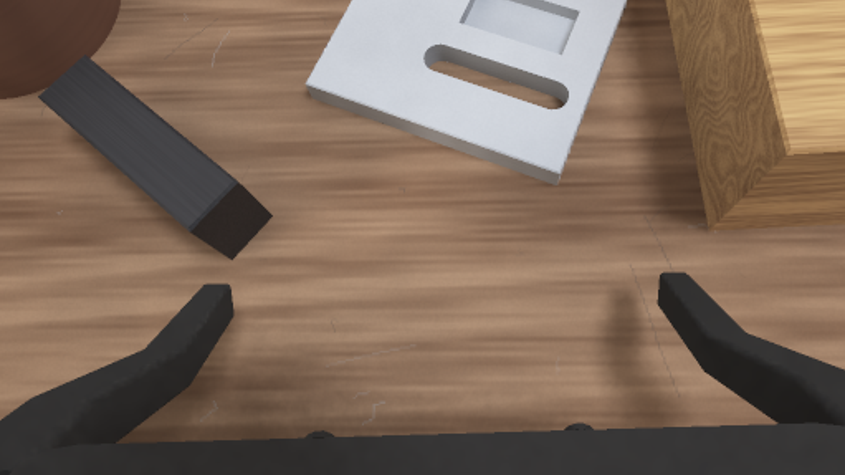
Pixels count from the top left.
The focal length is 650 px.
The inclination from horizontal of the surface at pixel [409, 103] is 0°.
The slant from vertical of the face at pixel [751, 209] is 0°.
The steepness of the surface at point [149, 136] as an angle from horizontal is 0°.
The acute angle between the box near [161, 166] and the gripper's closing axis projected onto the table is 41°.
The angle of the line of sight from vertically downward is 18°.
